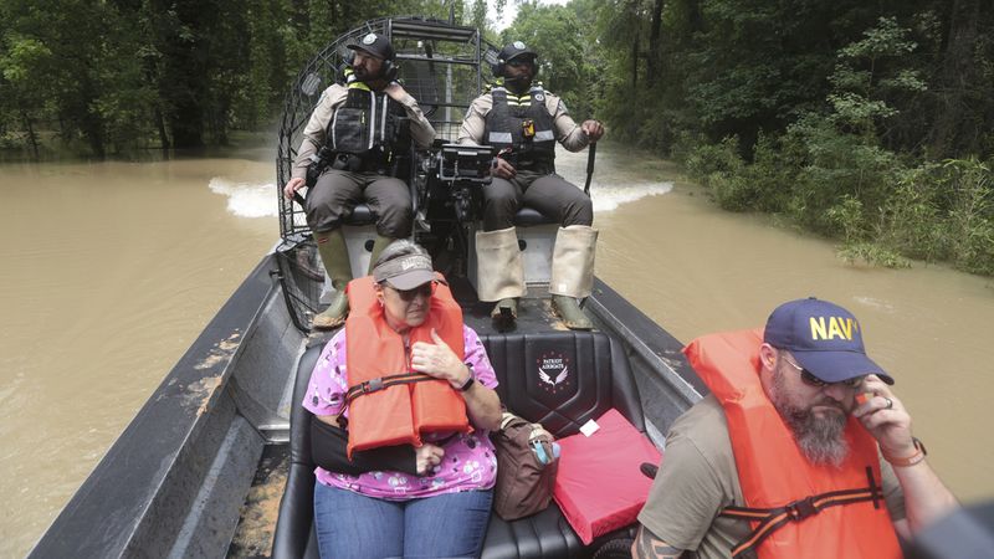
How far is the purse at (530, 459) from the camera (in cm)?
201.4
